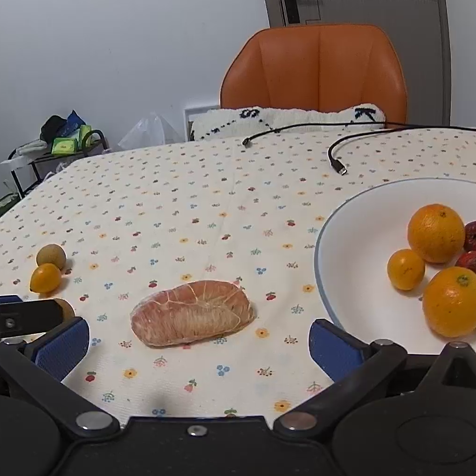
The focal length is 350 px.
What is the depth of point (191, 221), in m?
0.327
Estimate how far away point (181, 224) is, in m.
0.326
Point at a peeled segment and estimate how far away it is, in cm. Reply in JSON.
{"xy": [193, 311], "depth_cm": 20.7}
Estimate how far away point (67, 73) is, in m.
1.756
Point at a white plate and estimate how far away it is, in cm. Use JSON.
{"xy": [356, 242], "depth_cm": 21.3}
